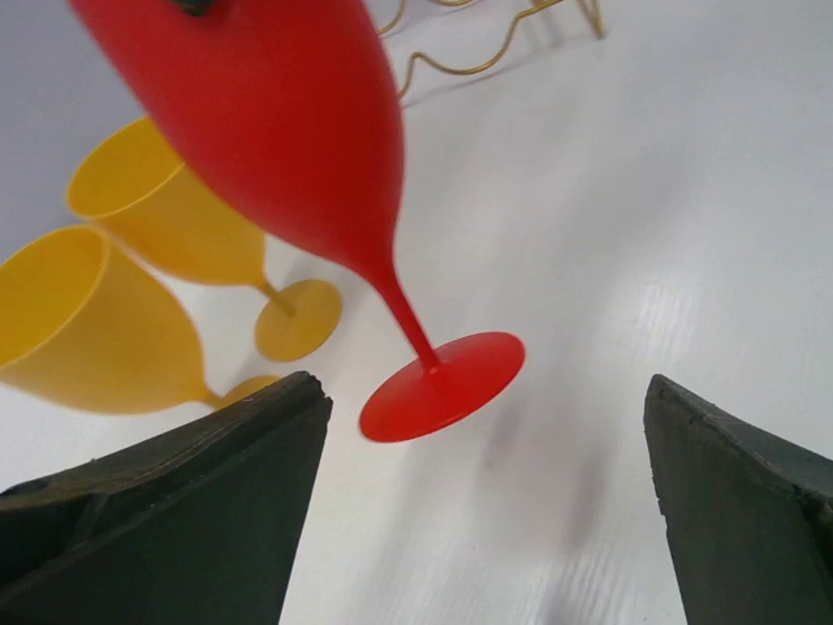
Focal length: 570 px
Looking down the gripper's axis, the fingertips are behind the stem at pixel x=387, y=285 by 5.5cm.
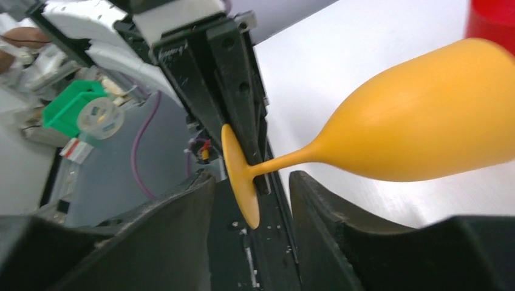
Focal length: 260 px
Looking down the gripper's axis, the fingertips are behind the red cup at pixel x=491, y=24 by 14.9cm.
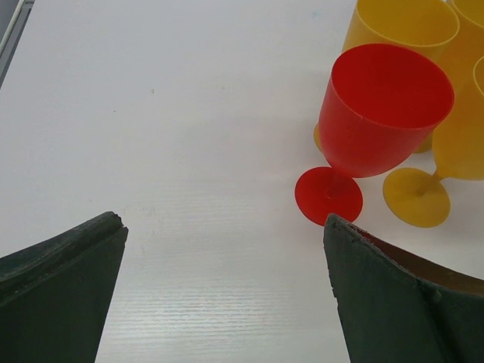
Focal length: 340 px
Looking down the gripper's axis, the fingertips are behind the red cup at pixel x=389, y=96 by 14.2cm.
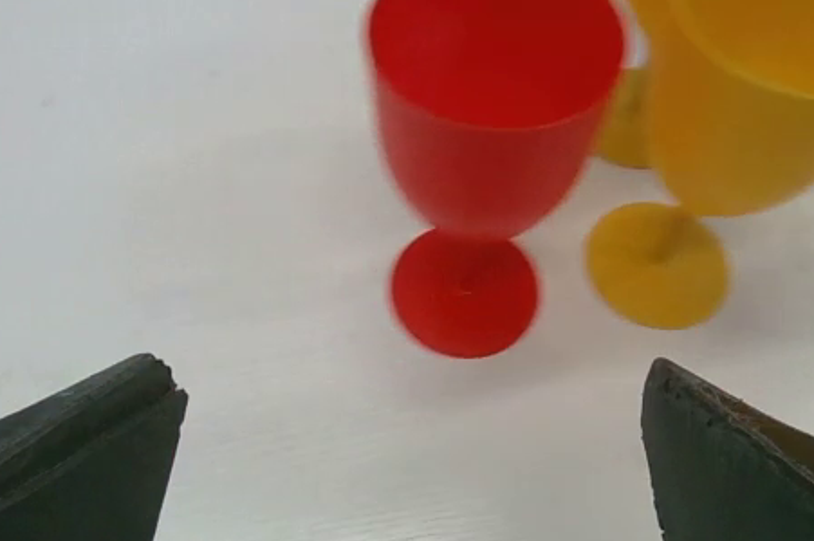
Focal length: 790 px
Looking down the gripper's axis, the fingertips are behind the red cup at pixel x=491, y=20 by 16.6cm.
